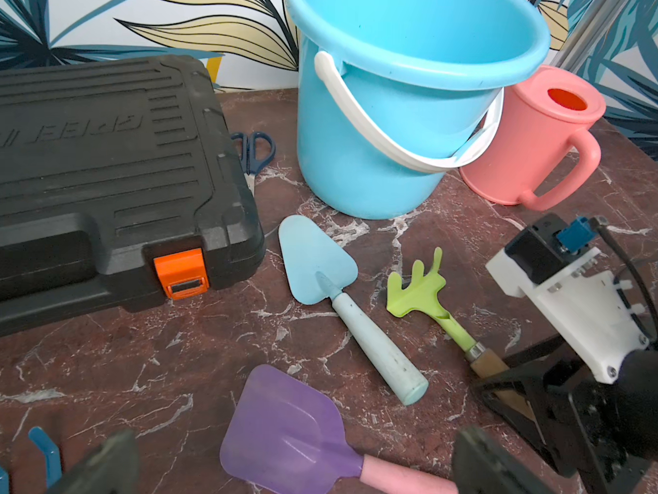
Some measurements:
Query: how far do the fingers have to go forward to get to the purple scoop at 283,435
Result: Approximately 0.103m.
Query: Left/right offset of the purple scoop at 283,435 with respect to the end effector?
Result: Left: 0.009m.
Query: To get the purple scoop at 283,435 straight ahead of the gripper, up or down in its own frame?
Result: Down.
